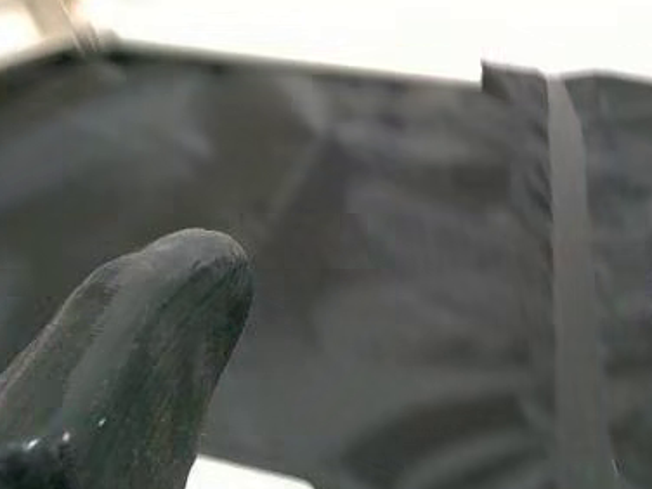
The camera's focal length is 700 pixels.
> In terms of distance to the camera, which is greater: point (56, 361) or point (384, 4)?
point (384, 4)
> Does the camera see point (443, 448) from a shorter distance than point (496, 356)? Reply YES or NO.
YES
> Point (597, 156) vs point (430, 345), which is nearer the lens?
Point (430, 345) is nearer.
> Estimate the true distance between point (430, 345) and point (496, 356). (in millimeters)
Roughly 24 millimeters in a straight line.
